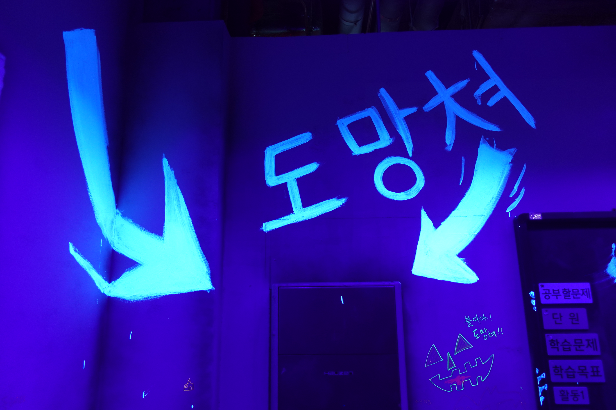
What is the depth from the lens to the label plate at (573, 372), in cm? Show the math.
Edges: (549, 371), (603, 371)
True size parallel to the image plane ≈ 22.3 cm
Size in pixels = 603 - 549 = 54 px
Focal length ≈ 410 px
Distance from the camera = focal length · true size / size in pixels = 410 · 22.3 / 54 = 169.3 cm
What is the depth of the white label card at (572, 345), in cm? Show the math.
Edges: (546, 344), (599, 344)
True size parallel to the image plane ≈ 22.3 cm
Size in pixels = 599 - 546 = 53 px
Distance from the camera = focal length · true size / size in pixels = 410 · 22.3 / 53 = 172.5 cm
